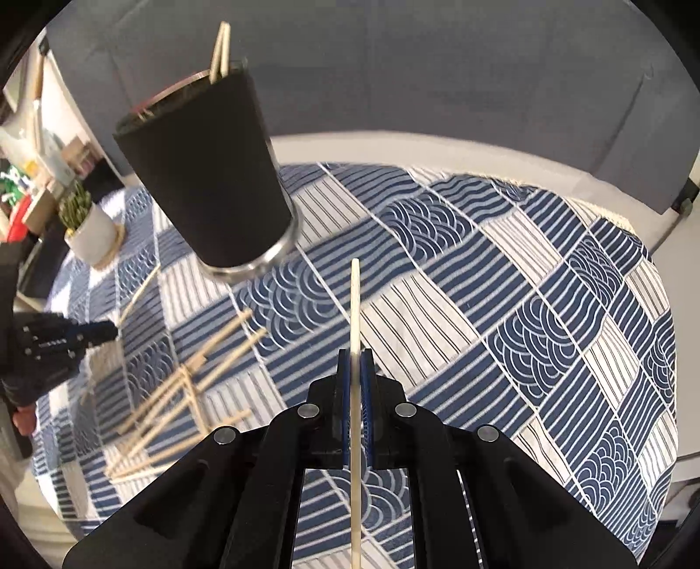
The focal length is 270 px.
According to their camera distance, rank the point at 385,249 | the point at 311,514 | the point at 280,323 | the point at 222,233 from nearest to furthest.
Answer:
the point at 311,514
the point at 222,233
the point at 280,323
the point at 385,249

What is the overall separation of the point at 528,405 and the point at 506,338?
0.184 feet

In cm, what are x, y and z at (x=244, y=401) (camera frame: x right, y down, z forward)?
(-7.8, 8.1, 17.8)

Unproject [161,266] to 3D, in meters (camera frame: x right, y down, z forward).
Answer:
(-0.213, -0.029, 0.251)

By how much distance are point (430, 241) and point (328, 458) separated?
0.203 meters

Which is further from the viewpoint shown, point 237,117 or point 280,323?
point 280,323

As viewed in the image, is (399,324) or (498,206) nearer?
(399,324)

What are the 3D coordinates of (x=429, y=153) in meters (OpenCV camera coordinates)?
(0.101, -0.175, 0.298)

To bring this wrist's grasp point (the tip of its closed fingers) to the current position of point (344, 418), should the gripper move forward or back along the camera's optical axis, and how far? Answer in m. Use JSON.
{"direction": "back", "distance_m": 0.054}

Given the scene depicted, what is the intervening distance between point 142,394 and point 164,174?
0.632 ft

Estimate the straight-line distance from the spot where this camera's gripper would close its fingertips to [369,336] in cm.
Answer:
6.7

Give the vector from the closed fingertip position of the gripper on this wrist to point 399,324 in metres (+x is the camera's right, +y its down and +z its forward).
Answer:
(0.036, -0.013, 0.067)

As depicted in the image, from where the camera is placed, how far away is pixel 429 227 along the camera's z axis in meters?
0.236

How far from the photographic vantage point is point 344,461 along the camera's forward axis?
65mm

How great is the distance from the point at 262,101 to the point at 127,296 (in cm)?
30.1

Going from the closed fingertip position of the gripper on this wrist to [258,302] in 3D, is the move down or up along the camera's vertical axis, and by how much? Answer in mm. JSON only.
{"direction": "up", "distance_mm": 28}

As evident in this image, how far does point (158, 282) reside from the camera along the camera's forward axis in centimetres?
24.0

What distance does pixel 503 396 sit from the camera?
0.530 feet

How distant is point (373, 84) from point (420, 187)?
143mm

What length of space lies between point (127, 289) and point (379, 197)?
310mm

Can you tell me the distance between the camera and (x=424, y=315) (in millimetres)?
198

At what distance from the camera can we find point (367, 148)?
1.015 ft

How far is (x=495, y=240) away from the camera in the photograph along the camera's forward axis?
0.223 metres

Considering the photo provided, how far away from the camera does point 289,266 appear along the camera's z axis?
9.10 inches

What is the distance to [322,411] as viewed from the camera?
0.257 ft

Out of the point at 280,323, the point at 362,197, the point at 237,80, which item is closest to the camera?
the point at 237,80

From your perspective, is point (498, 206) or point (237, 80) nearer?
point (237, 80)
